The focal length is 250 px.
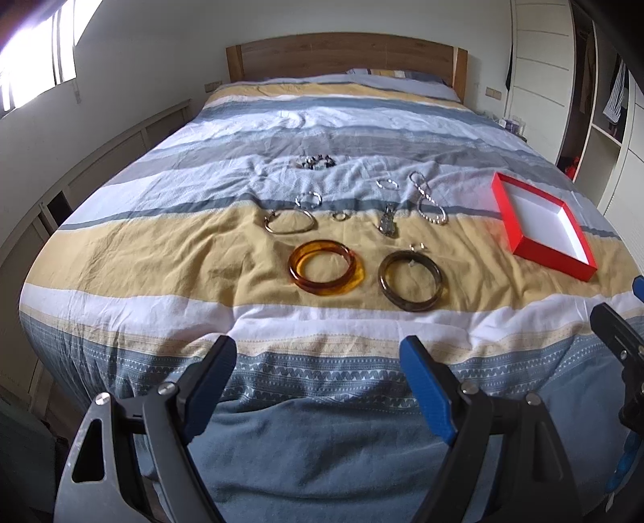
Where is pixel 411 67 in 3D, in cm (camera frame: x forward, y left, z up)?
(127.6, -69.0, 151.9)

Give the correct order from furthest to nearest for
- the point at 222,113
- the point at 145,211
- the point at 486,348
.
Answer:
1. the point at 222,113
2. the point at 145,211
3. the point at 486,348

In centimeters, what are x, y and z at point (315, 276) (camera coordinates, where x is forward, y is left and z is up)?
(26.6, 0.3, -0.6)

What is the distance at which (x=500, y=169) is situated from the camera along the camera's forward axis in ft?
1.46

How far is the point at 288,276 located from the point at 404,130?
651mm

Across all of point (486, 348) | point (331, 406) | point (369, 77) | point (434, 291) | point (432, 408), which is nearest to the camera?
point (432, 408)

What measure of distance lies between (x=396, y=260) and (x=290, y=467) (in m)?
0.23

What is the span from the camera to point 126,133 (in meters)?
1.03

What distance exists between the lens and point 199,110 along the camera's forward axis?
1.67 m

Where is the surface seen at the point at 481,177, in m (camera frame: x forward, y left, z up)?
(0.433, -0.359, 0.207)

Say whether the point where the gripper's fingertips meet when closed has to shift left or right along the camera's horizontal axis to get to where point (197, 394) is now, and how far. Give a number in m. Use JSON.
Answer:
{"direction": "left", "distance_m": 0.040}

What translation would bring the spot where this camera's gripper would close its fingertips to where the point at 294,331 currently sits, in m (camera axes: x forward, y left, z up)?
(0.086, 0.021, -0.019)

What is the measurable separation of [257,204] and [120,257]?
0.828 feet

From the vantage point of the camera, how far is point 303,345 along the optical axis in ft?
0.66

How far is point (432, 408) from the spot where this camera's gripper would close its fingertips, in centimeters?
7.3

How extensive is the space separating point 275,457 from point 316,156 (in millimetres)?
517

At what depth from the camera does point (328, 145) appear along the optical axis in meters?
0.53

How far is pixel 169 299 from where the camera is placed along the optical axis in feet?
0.82

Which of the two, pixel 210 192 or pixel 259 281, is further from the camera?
pixel 210 192

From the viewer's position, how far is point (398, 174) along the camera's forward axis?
0.43 metres

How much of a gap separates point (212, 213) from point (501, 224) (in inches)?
18.84

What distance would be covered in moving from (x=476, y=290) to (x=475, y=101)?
2.19m

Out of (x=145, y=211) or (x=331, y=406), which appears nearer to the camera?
(x=331, y=406)

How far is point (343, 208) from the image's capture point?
360 millimetres

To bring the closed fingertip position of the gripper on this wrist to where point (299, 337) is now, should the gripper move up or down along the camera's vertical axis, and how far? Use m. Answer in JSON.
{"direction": "down", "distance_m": 0.023}

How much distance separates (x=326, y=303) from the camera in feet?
0.80

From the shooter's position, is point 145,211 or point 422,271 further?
point 145,211
